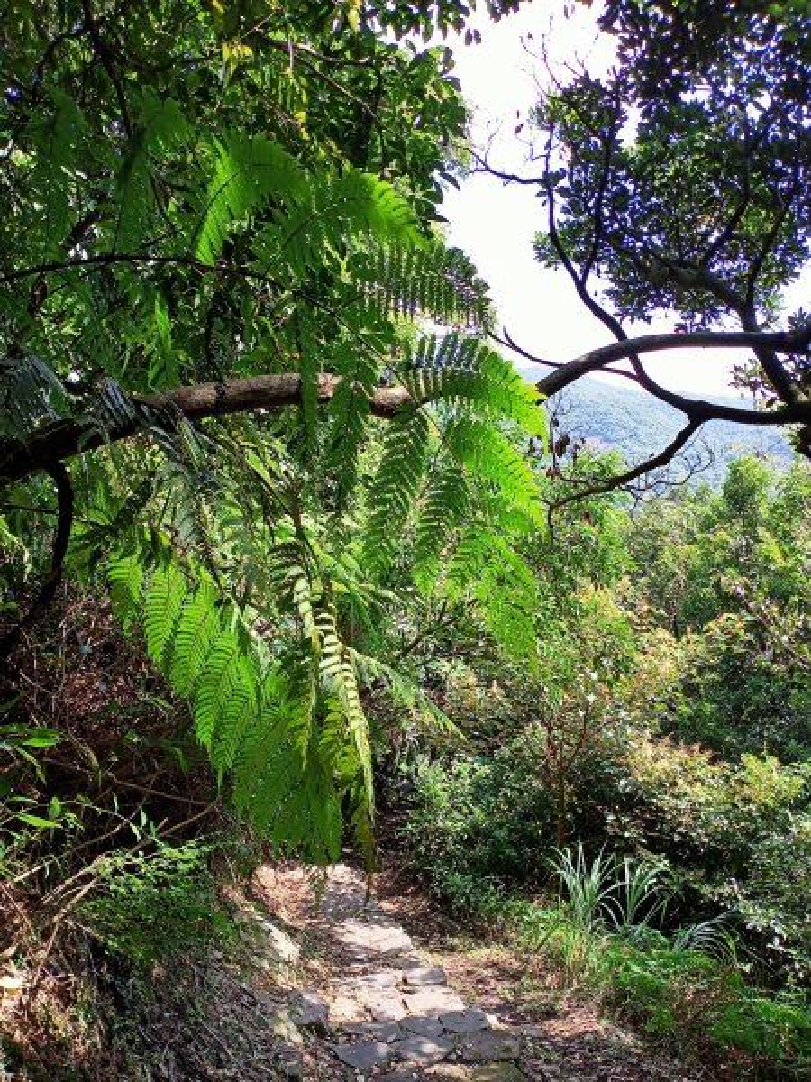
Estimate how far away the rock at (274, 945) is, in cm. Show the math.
Edge pixels: (255, 923), (299, 953)
Physical span ~ 30.7 cm
Span in pixels = sqrt((299 - 255)**2 + (953 - 923)**2) = 53 px
Focal length ~ 810 px
Distance from the camera = focal length * physical span / span in pixels = 810 * 30.7 / 53 = 469.2 cm
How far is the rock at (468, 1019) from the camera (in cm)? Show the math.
Edge pixels: (442, 1026), (487, 1016)
Physical span ~ 26.0 cm
Span in pixels = sqrt((487 - 442)**2 + (1026 - 1016)**2) = 46 px
Distance from the camera = focal length * physical span / span in pixels = 810 * 26.0 / 46 = 457.8 cm
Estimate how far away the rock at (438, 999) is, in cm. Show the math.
Edge pixels: (407, 1008), (457, 995)
Physical span ~ 30.8 cm
Span in pixels = sqrt((457 - 407)**2 + (1008 - 995)**2) = 52 px
Distance from the camera = focal length * physical span / span in pixels = 810 * 30.8 / 52 = 479.8 cm
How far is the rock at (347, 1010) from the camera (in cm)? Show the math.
Edge pixels: (329, 1012), (368, 1012)
Physical span ~ 21.7 cm
Span in pixels = 368 - 329 = 39 px
Distance from the camera = focal length * physical span / span in pixels = 810 * 21.7 / 39 = 450.7 cm
